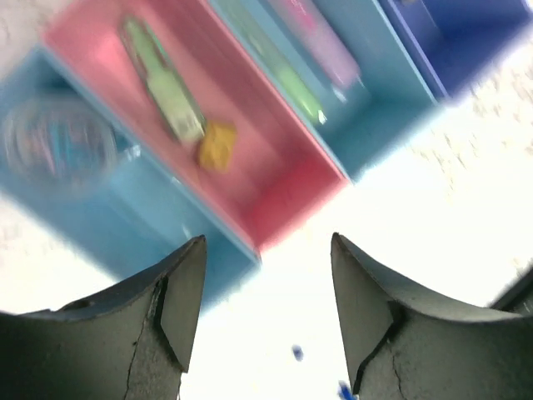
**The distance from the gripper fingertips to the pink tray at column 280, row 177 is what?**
124 millimetres.

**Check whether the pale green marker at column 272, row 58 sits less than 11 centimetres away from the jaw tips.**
No.

